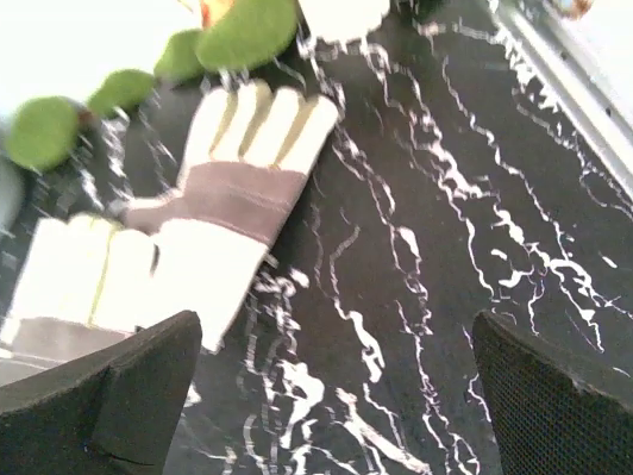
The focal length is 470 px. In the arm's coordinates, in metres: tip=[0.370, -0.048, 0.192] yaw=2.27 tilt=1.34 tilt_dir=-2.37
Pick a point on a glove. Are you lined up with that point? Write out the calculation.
Glove: pixel (255, 142)
Going straight down, the gripper lands at: (416, 407)
Offset right in the image ≈ -0.123 m
Offset up in the image ≈ 0.222 m
Image right, in the arm's axes = (cos(yaw), sin(yaw)) = (cos(2.27), sin(2.27)) = (-0.644, 0.765)
Image up, in the arm's axes = (-sin(yaw), cos(yaw)) = (-0.765, -0.644)
Move = offset right · image right + offset up · image up = -0.123 · (-0.644, 0.765) + 0.222 · (-0.765, -0.644) = (-0.091, -0.237) m
Target = tip + move = (0.370, -0.048) + (-0.091, -0.237) = (0.279, -0.285) m
Length of the move = √((-0.091)² + (-0.237)²) = 0.254 m
Lined up (within 0.02 m)? 0.254 ≥ 0.02, so no
